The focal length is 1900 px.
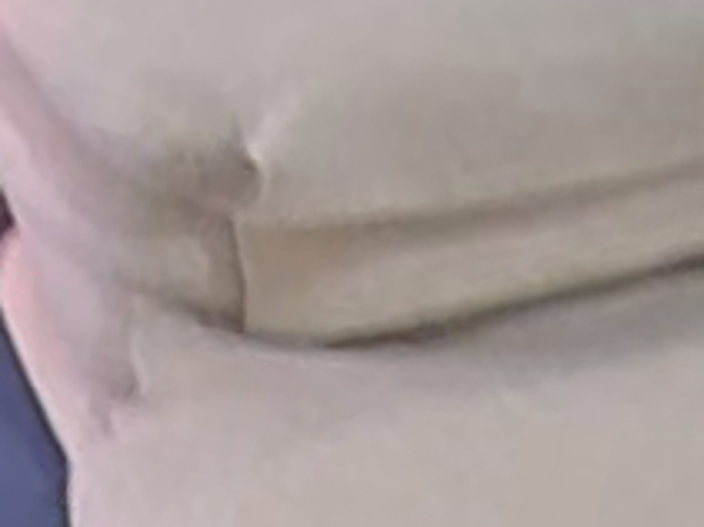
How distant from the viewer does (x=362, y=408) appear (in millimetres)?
684

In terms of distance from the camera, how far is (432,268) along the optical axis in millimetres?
714

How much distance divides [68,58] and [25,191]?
0.233 feet

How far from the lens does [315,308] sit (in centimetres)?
70.5

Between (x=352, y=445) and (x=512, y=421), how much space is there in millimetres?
61

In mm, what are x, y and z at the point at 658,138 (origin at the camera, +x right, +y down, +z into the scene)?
(121, -49, 748)

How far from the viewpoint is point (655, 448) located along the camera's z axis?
679 mm

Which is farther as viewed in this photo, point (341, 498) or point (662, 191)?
point (662, 191)

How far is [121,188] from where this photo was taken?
68.8 cm

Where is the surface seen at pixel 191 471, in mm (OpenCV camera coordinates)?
(-55, 72, 653)

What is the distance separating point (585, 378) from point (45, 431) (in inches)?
9.81

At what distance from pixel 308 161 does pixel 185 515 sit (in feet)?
0.421

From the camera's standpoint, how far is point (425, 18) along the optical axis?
697 mm

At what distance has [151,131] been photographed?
0.669 m

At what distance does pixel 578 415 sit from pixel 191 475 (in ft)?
0.473

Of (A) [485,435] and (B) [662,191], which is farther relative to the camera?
(B) [662,191]

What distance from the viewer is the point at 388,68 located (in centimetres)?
68.1

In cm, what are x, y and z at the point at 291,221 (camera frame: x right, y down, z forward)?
(-2.1, -1.5, 67.0)

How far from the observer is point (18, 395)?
2.767 feet

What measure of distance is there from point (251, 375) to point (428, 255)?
7.9cm
